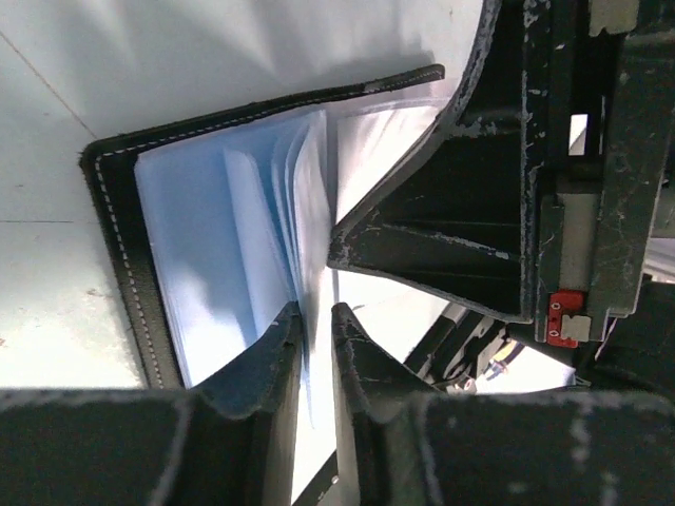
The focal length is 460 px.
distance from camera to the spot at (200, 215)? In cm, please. 14.1 centimetres or so.
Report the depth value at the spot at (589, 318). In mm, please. About 120 millimetres.
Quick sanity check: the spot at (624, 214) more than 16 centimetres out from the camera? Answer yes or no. no
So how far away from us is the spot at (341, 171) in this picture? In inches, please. It's 6.8 inches away.
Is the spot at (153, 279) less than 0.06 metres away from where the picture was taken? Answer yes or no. no
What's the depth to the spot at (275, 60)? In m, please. I'd estimate 0.145 metres.
